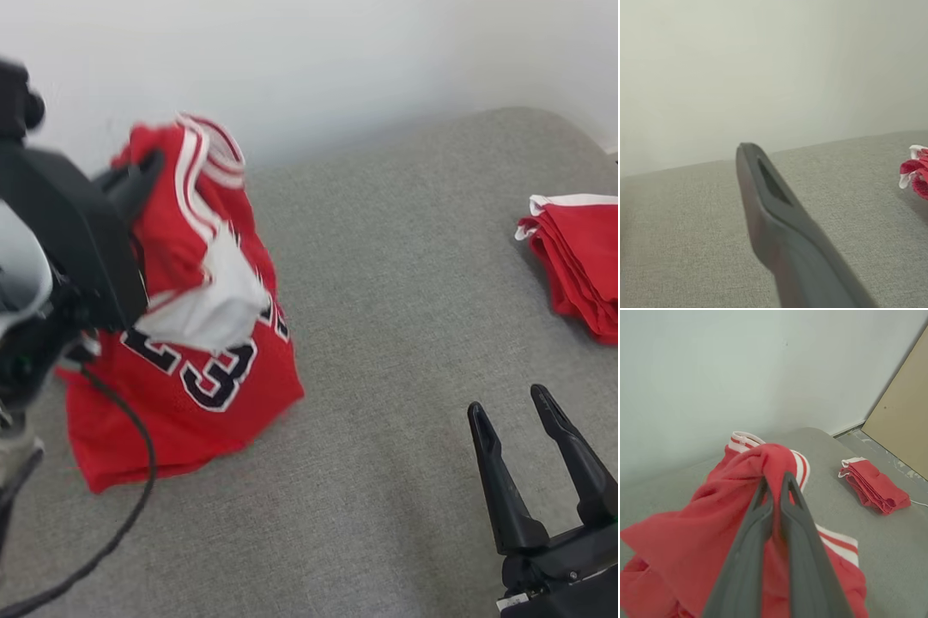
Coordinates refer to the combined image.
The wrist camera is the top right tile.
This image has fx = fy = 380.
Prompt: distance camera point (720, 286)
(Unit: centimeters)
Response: roughly 29.2 centimeters

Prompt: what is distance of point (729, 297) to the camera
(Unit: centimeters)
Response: roughly 28.3 centimeters

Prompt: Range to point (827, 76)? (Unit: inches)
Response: roughly 26.1 inches

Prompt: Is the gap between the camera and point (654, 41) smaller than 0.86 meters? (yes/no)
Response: yes

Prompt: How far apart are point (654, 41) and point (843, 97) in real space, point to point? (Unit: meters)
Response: roughly 0.333 meters

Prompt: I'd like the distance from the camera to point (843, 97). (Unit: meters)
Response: roughly 0.683 meters

